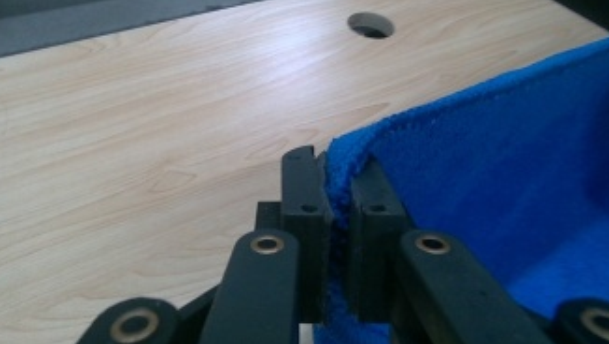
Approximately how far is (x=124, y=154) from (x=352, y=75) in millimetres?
203

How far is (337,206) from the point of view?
0.091 m

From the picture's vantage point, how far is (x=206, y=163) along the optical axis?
280 mm

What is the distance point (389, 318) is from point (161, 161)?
230 mm

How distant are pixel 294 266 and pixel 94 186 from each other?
23.5 cm

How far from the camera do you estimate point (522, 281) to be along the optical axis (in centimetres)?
23.3

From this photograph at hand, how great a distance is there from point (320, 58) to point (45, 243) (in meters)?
0.263

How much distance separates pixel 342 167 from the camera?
0.096 m

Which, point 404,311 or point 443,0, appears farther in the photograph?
point 443,0

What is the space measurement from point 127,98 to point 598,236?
0.333 meters

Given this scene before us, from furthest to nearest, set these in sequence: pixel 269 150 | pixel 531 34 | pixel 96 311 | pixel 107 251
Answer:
pixel 531 34
pixel 269 150
pixel 107 251
pixel 96 311

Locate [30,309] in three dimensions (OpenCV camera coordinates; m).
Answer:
(-0.144, 0.072, 0.207)

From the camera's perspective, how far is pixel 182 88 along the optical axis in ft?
1.064

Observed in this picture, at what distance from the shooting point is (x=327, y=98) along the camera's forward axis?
0.338 meters

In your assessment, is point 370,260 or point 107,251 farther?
point 107,251

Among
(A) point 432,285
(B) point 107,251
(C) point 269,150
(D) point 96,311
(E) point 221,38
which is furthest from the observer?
(E) point 221,38

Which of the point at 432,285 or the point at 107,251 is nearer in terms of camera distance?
the point at 432,285

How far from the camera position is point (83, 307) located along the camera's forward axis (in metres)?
0.211

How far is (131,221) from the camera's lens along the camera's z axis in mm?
246

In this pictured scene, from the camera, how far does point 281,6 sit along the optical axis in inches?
16.50

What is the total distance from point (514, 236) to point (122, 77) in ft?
0.996

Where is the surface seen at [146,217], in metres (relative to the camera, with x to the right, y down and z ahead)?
(-0.098, 0.028, 0.248)

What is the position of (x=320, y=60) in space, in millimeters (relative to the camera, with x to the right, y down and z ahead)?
(14, -102, 369)
